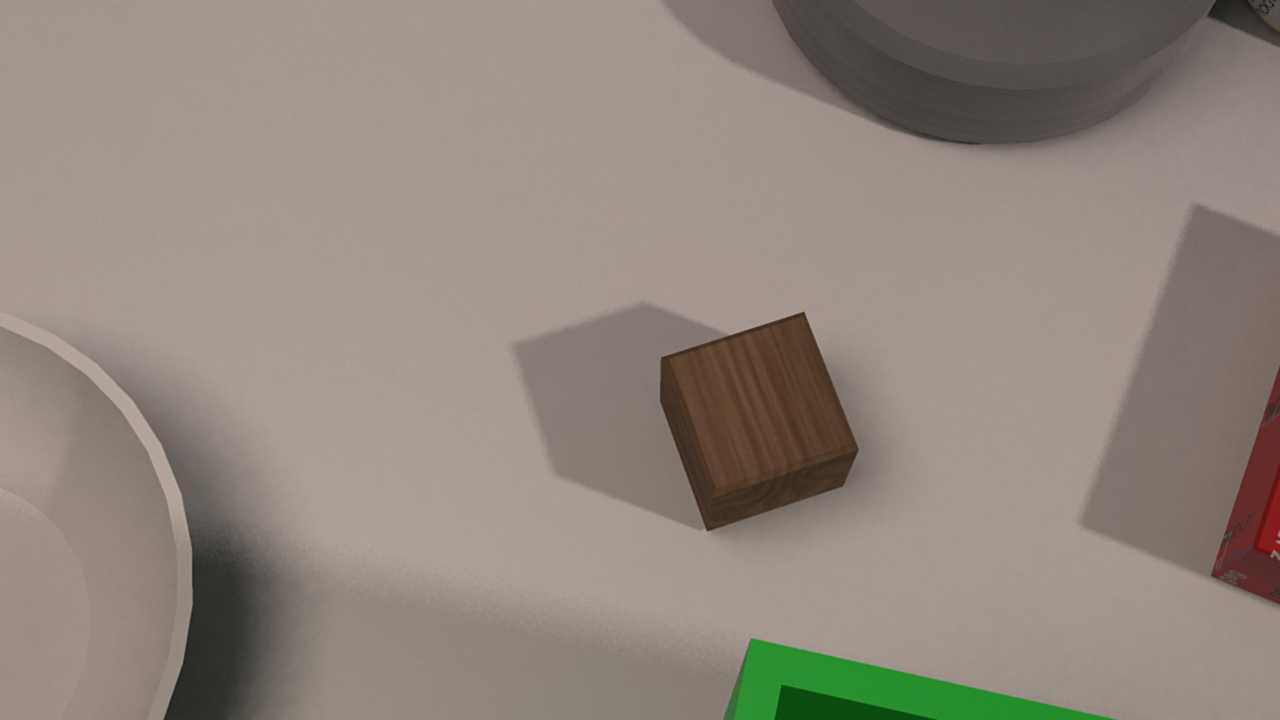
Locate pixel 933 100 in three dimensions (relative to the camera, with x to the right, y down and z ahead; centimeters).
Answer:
(6.7, -5.9, 38.3)

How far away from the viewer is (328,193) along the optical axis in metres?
0.40

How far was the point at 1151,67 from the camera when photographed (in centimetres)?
38.2

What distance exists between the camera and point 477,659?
0.36 metres

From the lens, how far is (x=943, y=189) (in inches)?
15.67

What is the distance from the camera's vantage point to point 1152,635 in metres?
0.36

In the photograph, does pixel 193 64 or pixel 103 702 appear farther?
pixel 193 64

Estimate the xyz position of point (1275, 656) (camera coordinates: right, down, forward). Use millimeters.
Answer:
(137, 64, 361)

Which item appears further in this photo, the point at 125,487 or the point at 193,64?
the point at 193,64

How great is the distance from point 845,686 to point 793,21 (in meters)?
0.24

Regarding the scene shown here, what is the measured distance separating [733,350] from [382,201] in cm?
10.0

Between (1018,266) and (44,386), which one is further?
(1018,266)

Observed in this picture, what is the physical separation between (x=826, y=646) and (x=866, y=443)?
4.7 centimetres

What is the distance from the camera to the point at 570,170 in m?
0.40

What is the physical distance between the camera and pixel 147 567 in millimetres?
349

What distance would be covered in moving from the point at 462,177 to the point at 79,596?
12.9 cm

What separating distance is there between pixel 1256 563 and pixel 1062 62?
0.12 m

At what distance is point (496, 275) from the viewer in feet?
1.28

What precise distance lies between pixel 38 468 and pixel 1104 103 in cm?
25.4

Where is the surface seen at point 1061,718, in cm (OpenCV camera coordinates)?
(4.8, 4.1, 19.0)

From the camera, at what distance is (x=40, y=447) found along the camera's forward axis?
0.36m
